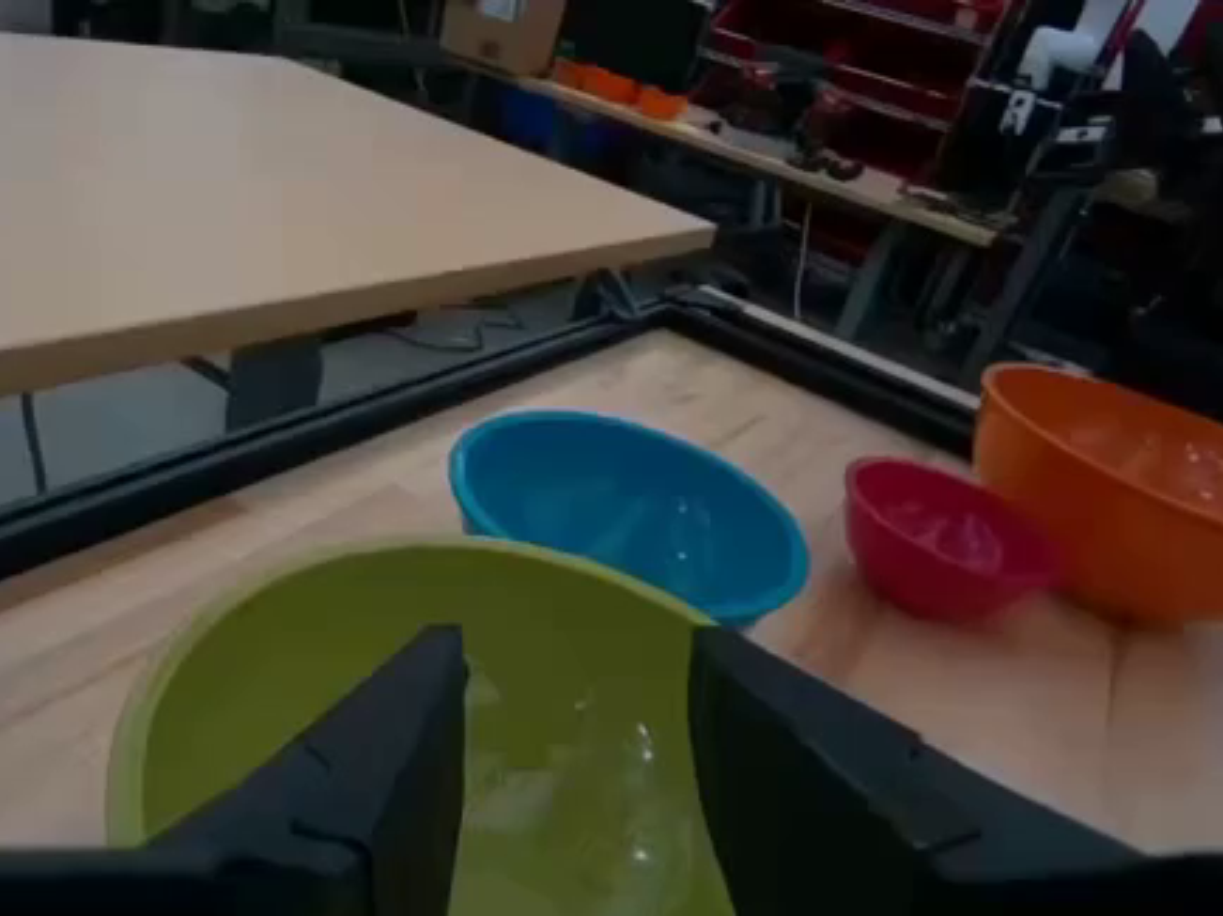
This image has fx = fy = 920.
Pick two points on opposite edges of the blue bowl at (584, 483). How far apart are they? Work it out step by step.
Real span ≈ 15.1 cm
Edges: (458, 443), (808, 569)
Span in pixels = √((808 - 458)² + (569 - 443)²) = 372 px
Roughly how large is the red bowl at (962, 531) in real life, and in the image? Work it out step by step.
Real span ≈ 10.2 cm
Edges: (846, 510), (1042, 588)
Span in pixels = √((1042 - 846)² + (588 - 510)²) = 211 px
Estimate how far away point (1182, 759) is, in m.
0.432
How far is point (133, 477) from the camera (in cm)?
39.8
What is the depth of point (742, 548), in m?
0.402
